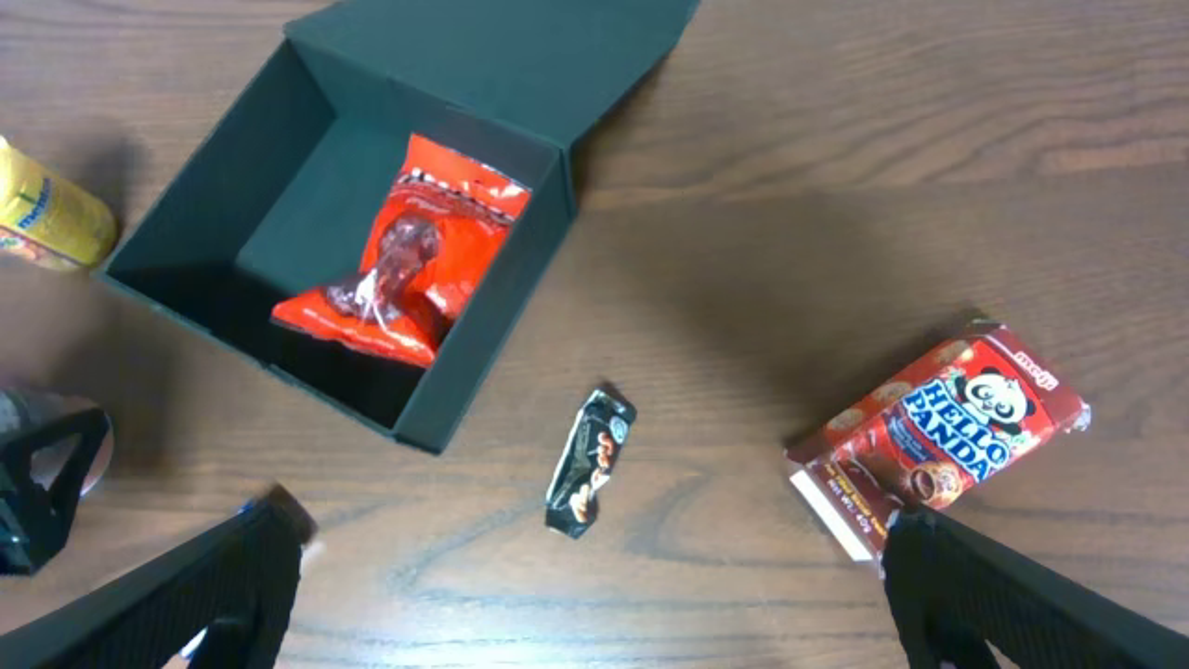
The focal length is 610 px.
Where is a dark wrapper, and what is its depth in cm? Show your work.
Location: (604, 419)
Opposite edges: (561, 531), (614, 394)
Size in pixels = √((614 - 561)² + (531 - 394)²) = 147 px
True size ≈ 8.3 cm
Depth = focal length · true size / size in pixels = 610 · 8.3 / 147 = 34.4 cm
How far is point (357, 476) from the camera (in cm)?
36.4
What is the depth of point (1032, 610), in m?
0.065
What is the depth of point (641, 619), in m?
0.334
